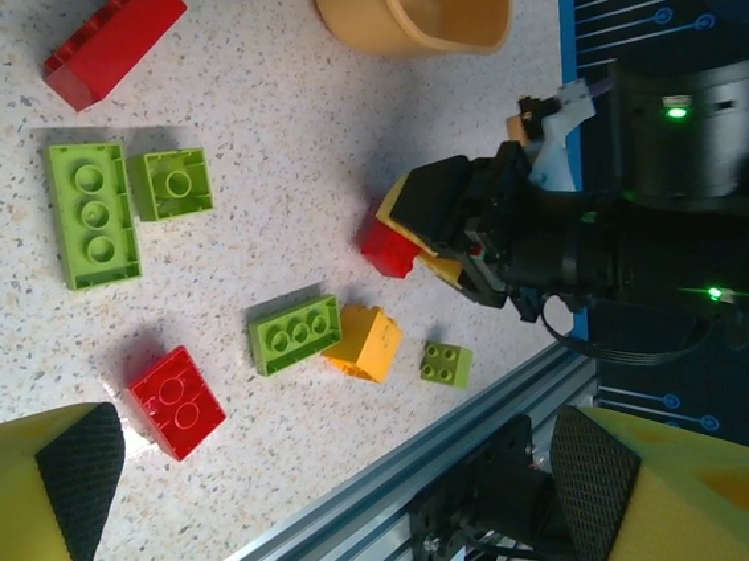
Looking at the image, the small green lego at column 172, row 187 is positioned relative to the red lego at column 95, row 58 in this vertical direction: down.
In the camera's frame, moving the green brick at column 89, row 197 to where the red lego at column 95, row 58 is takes 0.5 in to the right, 2.2 in up and 0.8 in back.
